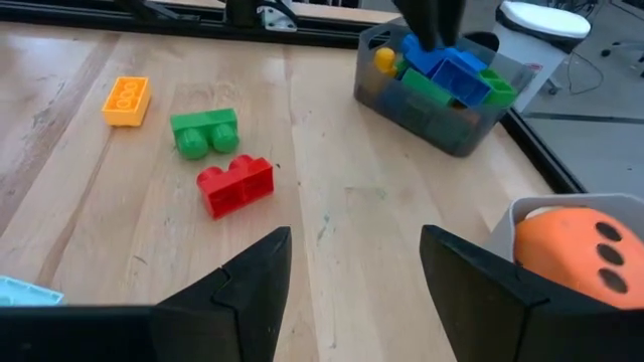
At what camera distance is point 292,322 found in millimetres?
238

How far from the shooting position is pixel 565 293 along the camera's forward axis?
2.41 inches

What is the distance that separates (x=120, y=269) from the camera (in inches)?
9.62

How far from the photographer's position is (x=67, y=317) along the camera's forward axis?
0.113ft

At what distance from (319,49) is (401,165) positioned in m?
0.271

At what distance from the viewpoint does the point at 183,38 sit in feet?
1.606

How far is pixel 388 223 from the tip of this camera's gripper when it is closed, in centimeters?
21.2

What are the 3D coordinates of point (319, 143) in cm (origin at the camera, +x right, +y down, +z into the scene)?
(-0.4, -4.6, 37.6)

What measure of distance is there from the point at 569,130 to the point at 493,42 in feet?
6.960

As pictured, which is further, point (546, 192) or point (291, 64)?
point (291, 64)

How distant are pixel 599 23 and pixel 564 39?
2.982m

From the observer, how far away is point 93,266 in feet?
0.797

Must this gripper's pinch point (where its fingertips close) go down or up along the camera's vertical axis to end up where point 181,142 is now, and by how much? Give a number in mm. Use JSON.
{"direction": "up", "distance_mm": 58}

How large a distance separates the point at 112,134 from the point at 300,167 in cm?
19.9

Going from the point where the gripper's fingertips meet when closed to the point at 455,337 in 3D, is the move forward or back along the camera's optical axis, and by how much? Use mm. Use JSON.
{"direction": "back", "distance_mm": 26}

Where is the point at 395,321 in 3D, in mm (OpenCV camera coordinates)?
(56, 106, 250)

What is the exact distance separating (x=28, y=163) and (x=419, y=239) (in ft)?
1.208

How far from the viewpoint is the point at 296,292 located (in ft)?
0.833

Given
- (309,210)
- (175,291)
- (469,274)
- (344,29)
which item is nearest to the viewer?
(469,274)

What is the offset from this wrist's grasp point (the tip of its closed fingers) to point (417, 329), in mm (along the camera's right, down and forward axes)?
(61, 93, 139)

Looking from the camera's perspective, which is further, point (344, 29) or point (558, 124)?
point (558, 124)

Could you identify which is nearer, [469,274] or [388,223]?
[469,274]

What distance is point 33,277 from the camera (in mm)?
232

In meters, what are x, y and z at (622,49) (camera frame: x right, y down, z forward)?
(3.138, -1.404, 3.389)

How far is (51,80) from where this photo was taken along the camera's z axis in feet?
1.244

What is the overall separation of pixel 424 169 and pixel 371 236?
12.2cm

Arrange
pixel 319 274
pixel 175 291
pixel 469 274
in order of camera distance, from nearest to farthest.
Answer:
pixel 469 274 → pixel 175 291 → pixel 319 274
